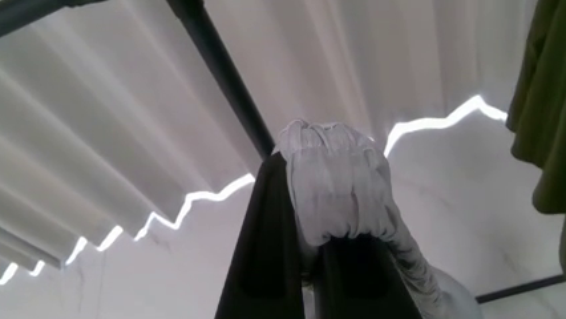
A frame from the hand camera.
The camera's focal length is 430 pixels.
Compare the depth of the point at [203, 160] and the point at [9, 138]. Which is farther? I think the point at [203, 160].
From this vantage point, how far off is the point at [52, 161]? Report lengths in inches. A rough figure will do. Somewhere near 51 inches.
what depth is the point at [485, 291] at
Report lengths in inches. A rough figure will do. 44 inches from the camera.
How far away does the point at [553, 238] sit from the point where this was shot? Report lengths in inches. A rough figure will do. Somewhere near 45 inches.
Which is farther out, the point at [1, 77] or the point at [476, 31]? The point at [476, 31] is further.
If I drew a straight line from the point at [485, 291] to the point at [553, 238], how long would it be? Report lengths in inches. A rough figure will do. I'd say 9 inches.
